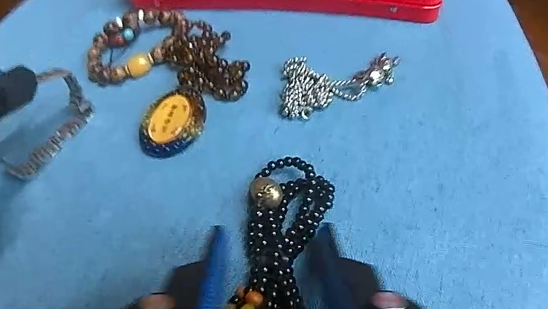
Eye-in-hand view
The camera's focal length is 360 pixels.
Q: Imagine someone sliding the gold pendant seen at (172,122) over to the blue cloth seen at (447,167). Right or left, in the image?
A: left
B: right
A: B
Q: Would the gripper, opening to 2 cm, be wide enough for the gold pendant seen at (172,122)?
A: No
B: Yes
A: A
